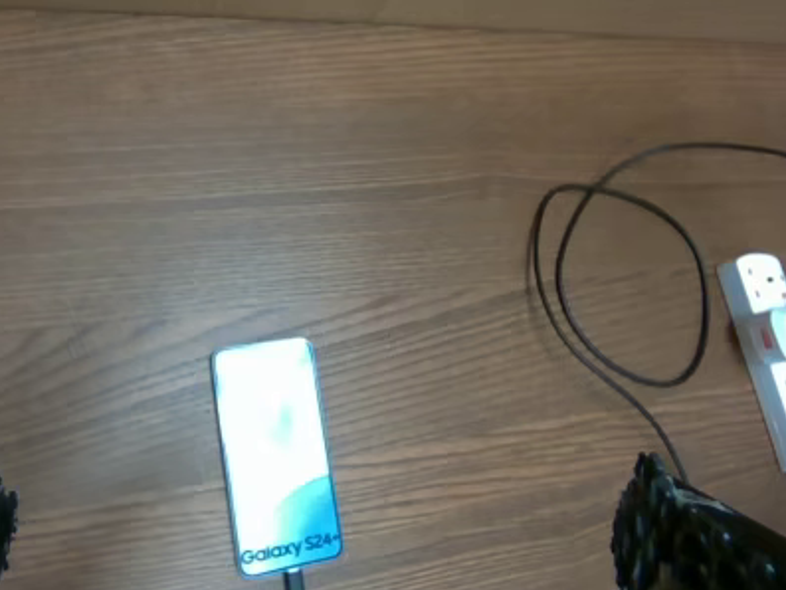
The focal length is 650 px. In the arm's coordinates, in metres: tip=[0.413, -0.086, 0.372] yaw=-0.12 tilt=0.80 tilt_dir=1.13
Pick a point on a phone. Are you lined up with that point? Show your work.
Phone: pixel (284, 505)
Spot straight below the gripper: (148, 473)
Offset right in the picture ≈ 0.095 m
Offset up in the picture ≈ -0.021 m
Picture right, in the arm's axes = (cos(yaw), sin(yaw)) = (cos(-0.12), sin(-0.12)) = (0.993, -0.120)
Picture up, in the arm's axes = (-sin(yaw), cos(yaw)) = (0.120, 0.993)
Move = offset right * picture right + offset up * picture up = 0.095 * (0.993, -0.120) + (-0.021) * (0.120, 0.993) = (0.092, -0.032) m
Target = tip + move = (0.413, -0.086) + (0.092, -0.032) = (0.505, -0.118) m
Length of the move = sqrt(0.092^2 + (-0.032)^2) = 0.097 m
Lined up (within 0.02 m)? 0.097 >= 0.02, so no
